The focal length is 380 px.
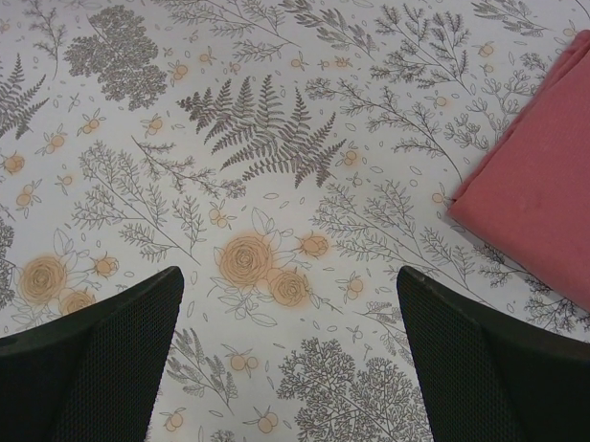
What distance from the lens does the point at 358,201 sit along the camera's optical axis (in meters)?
0.31

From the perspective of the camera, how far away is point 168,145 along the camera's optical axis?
33.4cm

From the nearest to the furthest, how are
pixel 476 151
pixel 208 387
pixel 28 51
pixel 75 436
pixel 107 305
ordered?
pixel 75 436, pixel 107 305, pixel 208 387, pixel 476 151, pixel 28 51

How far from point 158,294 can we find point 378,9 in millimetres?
352

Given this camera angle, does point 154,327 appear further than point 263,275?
No

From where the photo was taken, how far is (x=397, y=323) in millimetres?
279

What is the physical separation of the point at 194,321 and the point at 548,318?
264 millimetres

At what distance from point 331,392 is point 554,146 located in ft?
0.80

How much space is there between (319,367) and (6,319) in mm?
256

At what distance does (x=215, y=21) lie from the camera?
1.212ft

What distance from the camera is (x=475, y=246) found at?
0.954 ft

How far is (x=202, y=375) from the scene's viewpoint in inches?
10.94

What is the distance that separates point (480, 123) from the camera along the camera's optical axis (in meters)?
0.32

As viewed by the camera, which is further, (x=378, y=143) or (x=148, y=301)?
(x=378, y=143)

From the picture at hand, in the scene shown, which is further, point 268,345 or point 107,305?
point 268,345

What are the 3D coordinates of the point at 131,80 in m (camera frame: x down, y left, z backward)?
(-0.134, 0.155, -0.357)

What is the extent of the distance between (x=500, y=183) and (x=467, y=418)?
224 millimetres

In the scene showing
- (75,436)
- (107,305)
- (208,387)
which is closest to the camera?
(75,436)

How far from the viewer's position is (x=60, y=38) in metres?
0.38

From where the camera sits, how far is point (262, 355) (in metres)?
0.28

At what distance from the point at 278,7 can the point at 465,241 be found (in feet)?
0.92

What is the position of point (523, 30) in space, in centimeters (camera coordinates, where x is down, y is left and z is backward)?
(-17.4, -20.8, -34.3)

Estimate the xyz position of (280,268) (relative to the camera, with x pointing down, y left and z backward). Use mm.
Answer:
(37, 12, -297)
